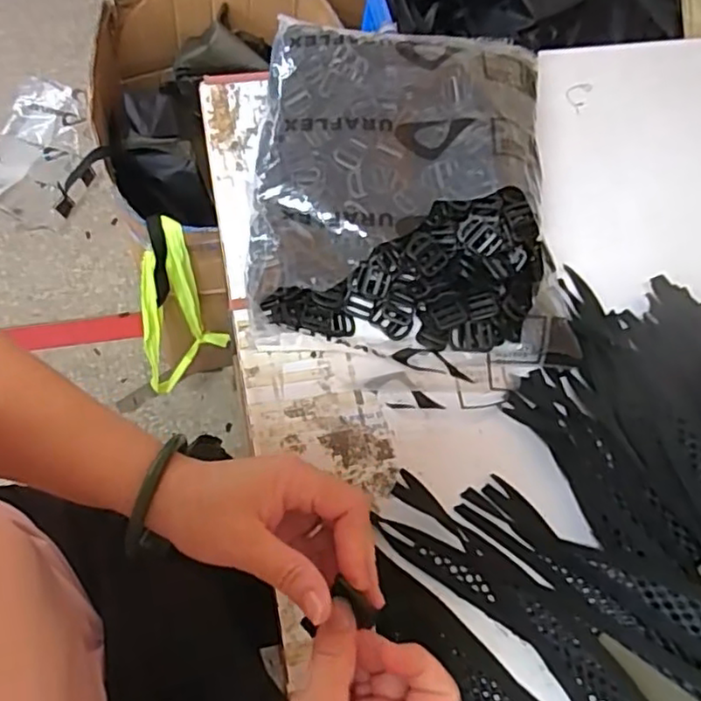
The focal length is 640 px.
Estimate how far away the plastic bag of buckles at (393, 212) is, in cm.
57.2
